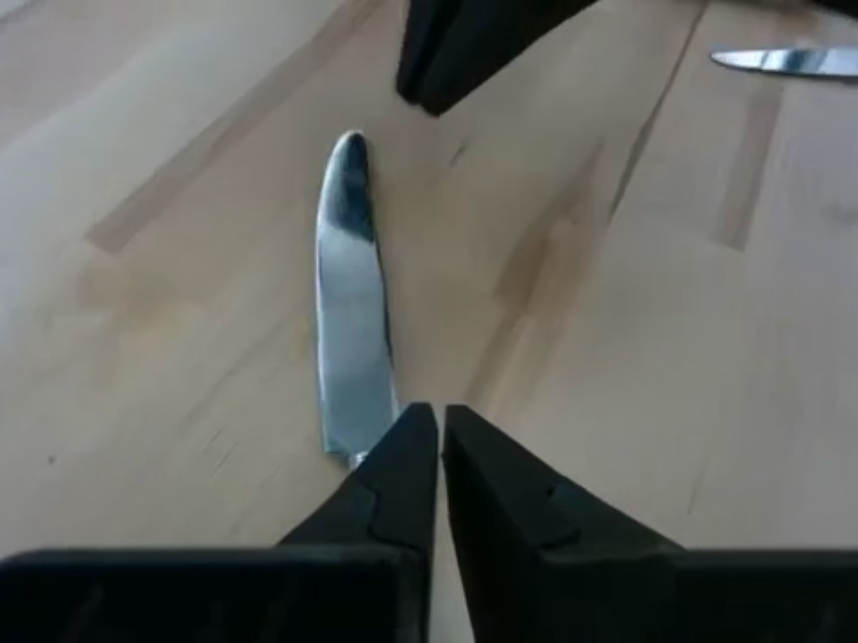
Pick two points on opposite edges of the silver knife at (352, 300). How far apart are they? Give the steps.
Real span ≈ 1.9 cm
Edge pixels: (316, 303), (384, 298)
Span in the image = √((384 - 316)² + (303 - 298)²) = 68 px
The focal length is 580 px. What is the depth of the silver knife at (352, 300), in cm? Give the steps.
Depth = focal length × real span / span in the image = 580 × 1.9 / 68 = 16.2 cm
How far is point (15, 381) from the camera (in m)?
0.14
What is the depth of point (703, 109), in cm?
23.0
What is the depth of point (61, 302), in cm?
15.2
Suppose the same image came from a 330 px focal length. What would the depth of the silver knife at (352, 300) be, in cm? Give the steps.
Depth = focal length × real span / span in the image = 330 × 1.9 / 68 = 9.2 cm
